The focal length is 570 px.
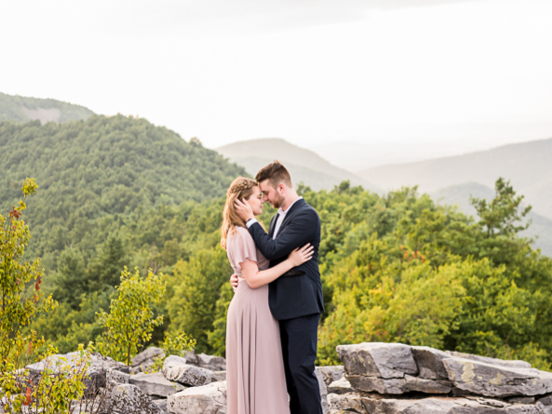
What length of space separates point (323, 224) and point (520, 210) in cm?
1901

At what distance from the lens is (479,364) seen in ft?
36.1

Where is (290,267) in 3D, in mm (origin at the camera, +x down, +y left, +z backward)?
(682, -172, -6357)

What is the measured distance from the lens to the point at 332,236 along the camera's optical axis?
1819 inches

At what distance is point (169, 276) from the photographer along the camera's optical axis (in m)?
53.8

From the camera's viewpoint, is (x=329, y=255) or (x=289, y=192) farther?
(x=329, y=255)

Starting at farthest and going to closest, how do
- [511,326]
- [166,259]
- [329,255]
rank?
[166,259] → [329,255] → [511,326]

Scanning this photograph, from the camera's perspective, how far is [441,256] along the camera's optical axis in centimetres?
3180

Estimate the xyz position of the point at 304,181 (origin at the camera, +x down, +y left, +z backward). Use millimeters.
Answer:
(-3341, -4007, -77654)

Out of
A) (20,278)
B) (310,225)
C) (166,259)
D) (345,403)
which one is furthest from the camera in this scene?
(166,259)

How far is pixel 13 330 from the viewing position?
30.5 ft

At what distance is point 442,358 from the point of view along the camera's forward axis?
11019mm

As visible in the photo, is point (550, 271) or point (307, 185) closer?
point (550, 271)

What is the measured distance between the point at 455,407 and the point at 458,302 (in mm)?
11943

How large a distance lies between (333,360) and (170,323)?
26187mm

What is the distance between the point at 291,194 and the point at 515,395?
25.3 ft

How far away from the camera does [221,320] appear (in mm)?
35801

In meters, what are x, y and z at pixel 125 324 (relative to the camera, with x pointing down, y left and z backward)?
(2.22, 2.83, -10.88)

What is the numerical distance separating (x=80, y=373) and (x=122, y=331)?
274 cm

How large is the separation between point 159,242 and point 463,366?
217ft

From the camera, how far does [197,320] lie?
135 ft

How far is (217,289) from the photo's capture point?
4227 centimetres

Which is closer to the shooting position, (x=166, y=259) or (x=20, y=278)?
(x=20, y=278)
